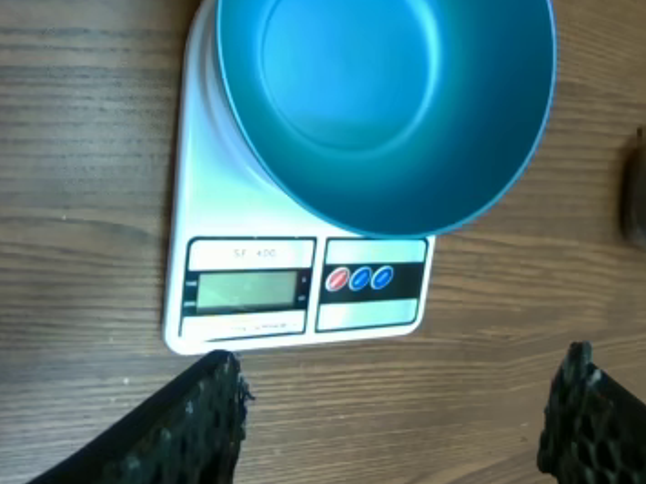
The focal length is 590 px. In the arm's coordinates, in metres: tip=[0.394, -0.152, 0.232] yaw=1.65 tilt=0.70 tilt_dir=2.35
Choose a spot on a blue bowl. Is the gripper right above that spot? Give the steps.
Blue bowl: pixel (390, 46)
Spot straight below the gripper: (147, 227)
Error right in the picture ≈ 0.112 m
Error up in the picture ≈ 0.094 m
Picture right, in the arm's axes = (cos(yaw), sin(yaw)) = (cos(1.65), sin(1.65)) = (-0.079, 0.997)
Picture up, in the arm's axes = (-sin(yaw), cos(yaw)) = (-0.997, -0.079)
Move = error right × picture right + error up × picture up = 0.112 × (-0.079, 0.997) + 0.094 × (-0.997, -0.079) = (-0.103, 0.104) m
New position = tip + move = (0.394, -0.152) + (-0.103, 0.104) = (0.291, -0.048) m
Distance to move = √((-0.103)² + 0.104²) = 0.146 m
Lined up (within 0.02 m)? 0.146 ≥ 0.02, so no
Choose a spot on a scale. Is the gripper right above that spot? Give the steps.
Scale: pixel (281, 281)
Spot straight below the gripper: (147, 227)
Error right in the picture ≈ 0.063 m
Error up in the picture ≈ -0.030 m
Picture right, in the arm's axes = (cos(yaw), sin(yaw)) = (cos(1.65), sin(1.65)) = (-0.079, 0.997)
Picture up, in the arm's axes = (-sin(yaw), cos(yaw)) = (-0.997, -0.079)
Move = error right × picture right + error up × picture up = 0.063 × (-0.079, 0.997) + (-0.030) × (-0.997, -0.079) = (0.025, 0.065) m
New position = tip + move = (0.394, -0.152) + (0.025, 0.065) = (0.419, -0.087) m
Distance to move = √(0.025² + 0.065²) = 0.070 m
Lined up (within 0.02 m)? 0.070 ≥ 0.02, so no
